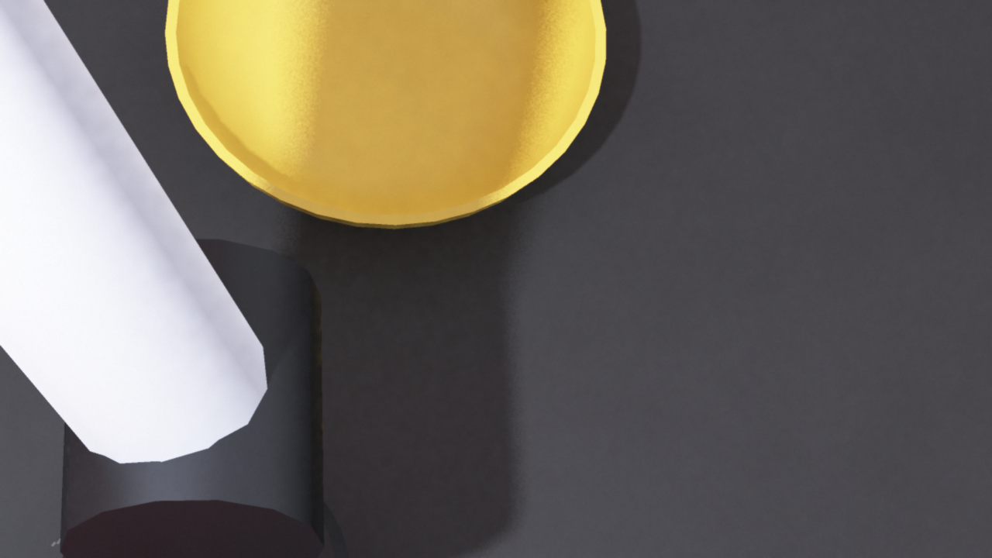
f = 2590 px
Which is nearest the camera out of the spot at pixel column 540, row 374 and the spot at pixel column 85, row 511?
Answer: the spot at pixel column 85, row 511
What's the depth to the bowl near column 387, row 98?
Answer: 771 millimetres
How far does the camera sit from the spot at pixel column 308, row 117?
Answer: 766 millimetres
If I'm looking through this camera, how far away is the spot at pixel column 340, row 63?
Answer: 775 millimetres
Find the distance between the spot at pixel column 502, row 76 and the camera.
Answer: 776 millimetres
